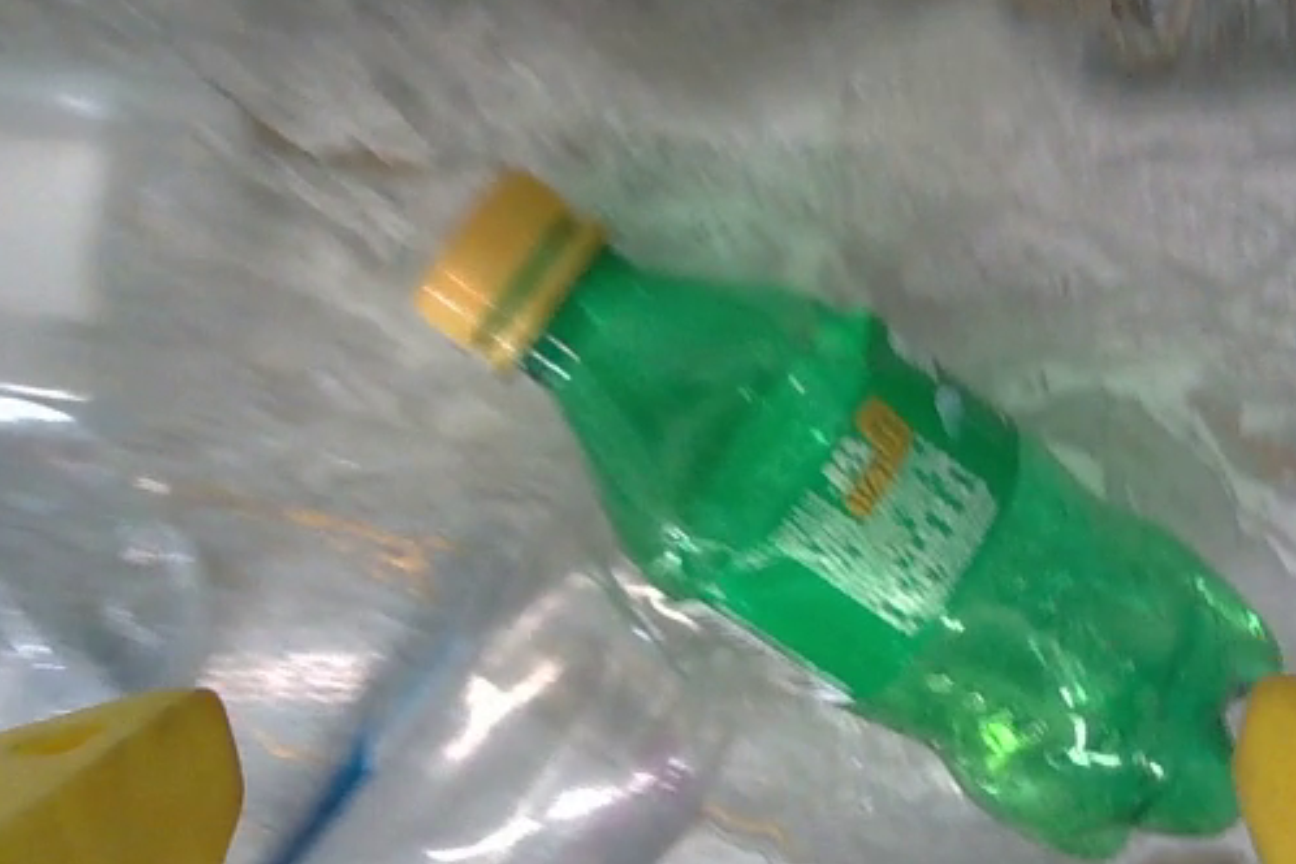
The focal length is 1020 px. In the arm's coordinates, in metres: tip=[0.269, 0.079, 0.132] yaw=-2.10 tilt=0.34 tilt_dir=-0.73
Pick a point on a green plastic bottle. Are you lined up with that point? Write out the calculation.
Green plastic bottle: at (797, 477)
Spot straight below the gripper: (708, 536)
Error right in the picture: about 0.013 m
Error up in the picture: about 0.010 m
Picture right, in the arm's axes = (cos(yaw), sin(yaw)) = (cos(-2.10), sin(-2.10)) = (-0.505, -0.863)
Picture up, in the arm's axes = (-sin(yaw), cos(yaw)) = (0.863, -0.505)
Move = error right * picture right + error up * picture up = 0.013 * (-0.505, -0.863) + 0.010 * (0.863, -0.505) = (0.002, -0.016) m
Goal = tip + move = (0.269, 0.079) + (0.002, -0.016) = (0.271, 0.063) m
Length of the move = sqrt(0.002^2 + (-0.016)^2) = 0.016 m
Lined up (within 0.02 m)? 0.016 < 0.02, so yes
